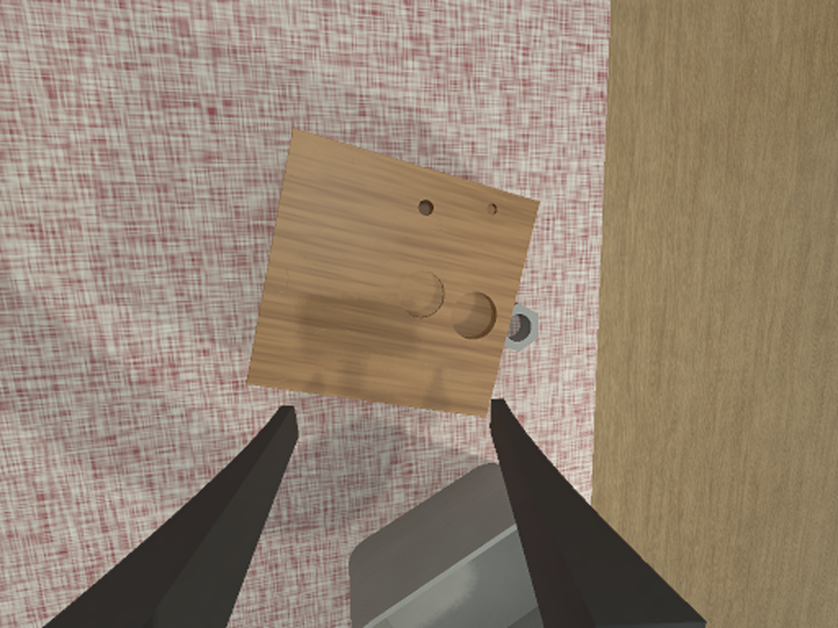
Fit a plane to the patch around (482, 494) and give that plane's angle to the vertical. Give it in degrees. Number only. 0
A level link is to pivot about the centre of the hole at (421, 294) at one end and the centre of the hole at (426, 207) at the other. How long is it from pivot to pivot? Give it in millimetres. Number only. 60
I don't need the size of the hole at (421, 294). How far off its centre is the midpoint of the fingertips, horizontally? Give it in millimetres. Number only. 53
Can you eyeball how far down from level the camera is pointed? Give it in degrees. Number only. 75
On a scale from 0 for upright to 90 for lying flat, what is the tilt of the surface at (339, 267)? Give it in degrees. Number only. 90
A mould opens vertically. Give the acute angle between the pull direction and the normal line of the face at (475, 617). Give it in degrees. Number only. 0
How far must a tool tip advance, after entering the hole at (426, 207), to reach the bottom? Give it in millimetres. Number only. 11
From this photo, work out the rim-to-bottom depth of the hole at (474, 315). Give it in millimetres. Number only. 9
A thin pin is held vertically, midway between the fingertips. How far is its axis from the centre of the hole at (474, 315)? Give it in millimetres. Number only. 81
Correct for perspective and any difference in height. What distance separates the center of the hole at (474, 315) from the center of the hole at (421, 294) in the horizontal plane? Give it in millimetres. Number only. 43
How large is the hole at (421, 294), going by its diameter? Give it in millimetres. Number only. 34
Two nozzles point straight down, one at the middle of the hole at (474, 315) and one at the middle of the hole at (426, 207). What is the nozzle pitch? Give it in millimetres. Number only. 85
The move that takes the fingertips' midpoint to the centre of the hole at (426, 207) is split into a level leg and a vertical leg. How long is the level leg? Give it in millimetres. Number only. 106
